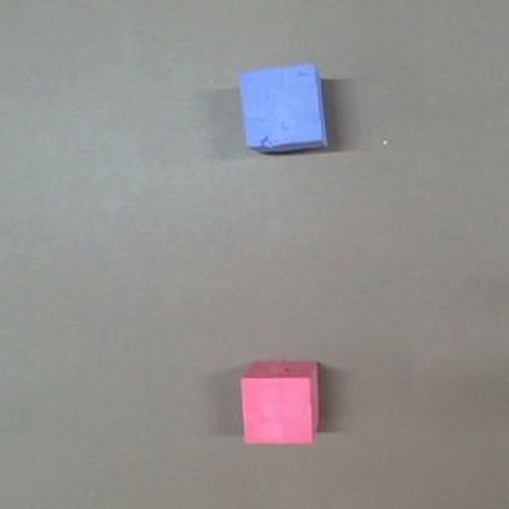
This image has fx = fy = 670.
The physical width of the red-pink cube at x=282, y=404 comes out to 7 cm.
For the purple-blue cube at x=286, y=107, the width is 7 cm.
